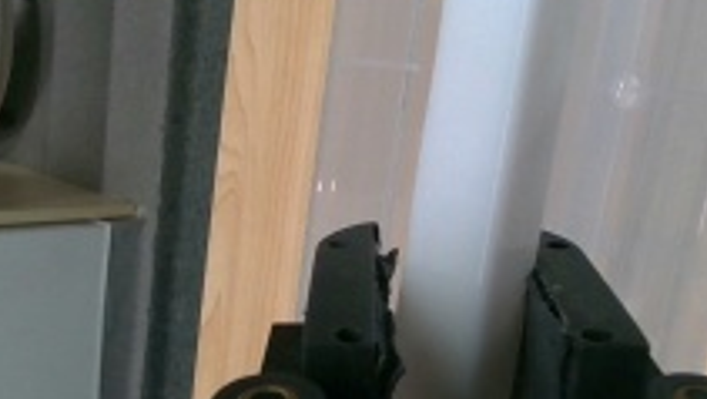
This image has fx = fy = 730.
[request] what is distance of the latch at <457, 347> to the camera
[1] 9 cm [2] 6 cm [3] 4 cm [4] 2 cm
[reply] 1
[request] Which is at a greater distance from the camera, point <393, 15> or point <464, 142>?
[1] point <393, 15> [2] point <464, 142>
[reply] 1
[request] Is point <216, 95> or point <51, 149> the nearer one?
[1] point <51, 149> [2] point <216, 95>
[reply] 2
